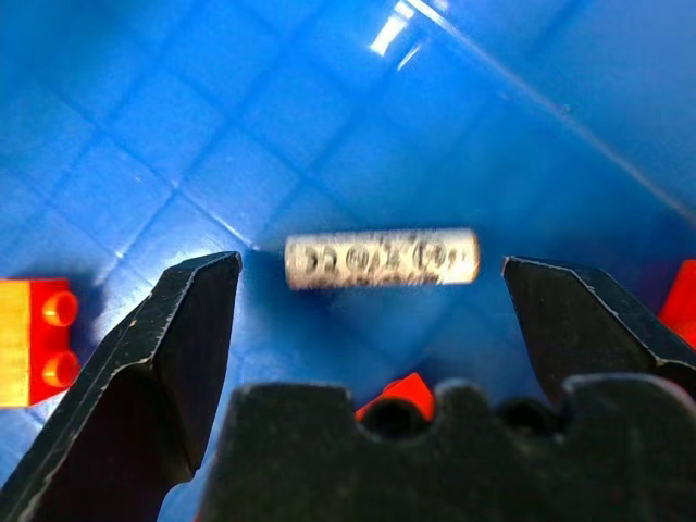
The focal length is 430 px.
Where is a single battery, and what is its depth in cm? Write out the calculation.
Position in the image: (381, 259)
Endpoints: (284, 262), (480, 255)
Span in pixels = √((480 − 284)² + (262 − 255)²) = 196 px
Physical span ≈ 4.7 cm
Depth = focal length × physical span ÷ span in pixels = 430 × 4.7 ÷ 196 = 10.3 cm
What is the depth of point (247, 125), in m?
0.111
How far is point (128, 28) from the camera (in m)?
0.111
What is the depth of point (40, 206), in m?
0.111
